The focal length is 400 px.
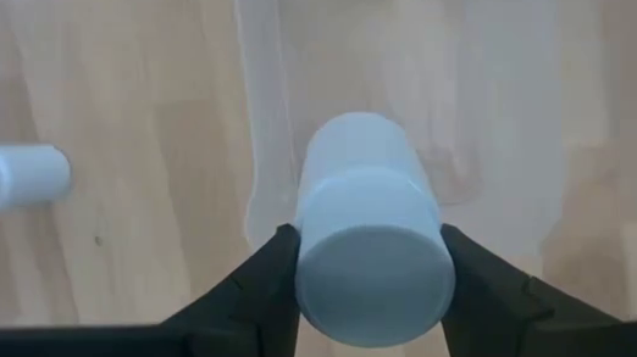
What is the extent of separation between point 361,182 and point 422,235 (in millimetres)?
23

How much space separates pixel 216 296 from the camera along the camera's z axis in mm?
66

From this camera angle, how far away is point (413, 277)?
8.7cm

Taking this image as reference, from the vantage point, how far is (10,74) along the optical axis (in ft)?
0.947

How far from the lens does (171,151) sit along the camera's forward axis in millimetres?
276

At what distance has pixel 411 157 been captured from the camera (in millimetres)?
126

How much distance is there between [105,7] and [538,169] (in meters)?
0.304

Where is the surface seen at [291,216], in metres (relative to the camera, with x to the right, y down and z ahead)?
(-0.018, 0.026, 0.268)

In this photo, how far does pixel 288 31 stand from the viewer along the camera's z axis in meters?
0.254

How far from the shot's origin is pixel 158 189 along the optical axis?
0.281 m

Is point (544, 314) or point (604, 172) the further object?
point (604, 172)

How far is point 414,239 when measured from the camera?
85mm

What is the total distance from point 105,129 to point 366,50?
190 millimetres

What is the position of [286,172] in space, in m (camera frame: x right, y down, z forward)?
(-0.021, -0.004, 0.266)

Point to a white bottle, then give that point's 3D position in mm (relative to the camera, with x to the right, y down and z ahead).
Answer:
[366,238], at (10, 13, 85)

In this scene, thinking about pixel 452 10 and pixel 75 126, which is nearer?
pixel 452 10

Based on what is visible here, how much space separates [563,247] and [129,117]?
0.985 ft

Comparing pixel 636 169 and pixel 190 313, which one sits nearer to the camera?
pixel 190 313
